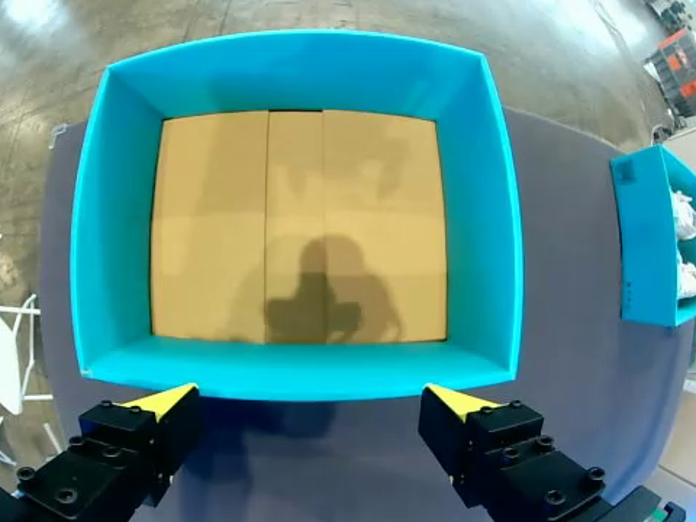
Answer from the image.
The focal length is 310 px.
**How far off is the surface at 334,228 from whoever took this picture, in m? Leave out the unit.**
0.340

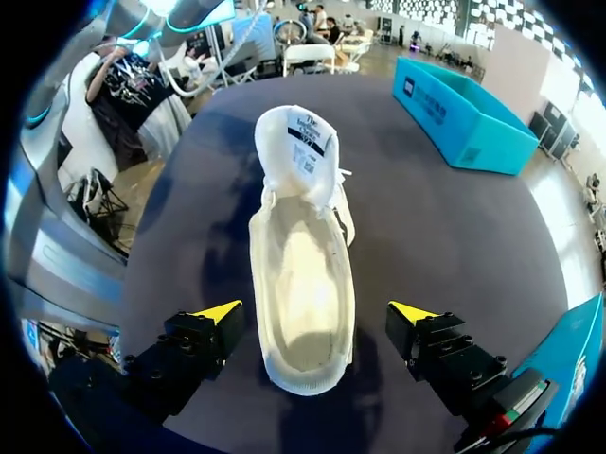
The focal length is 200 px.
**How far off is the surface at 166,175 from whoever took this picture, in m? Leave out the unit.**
0.343

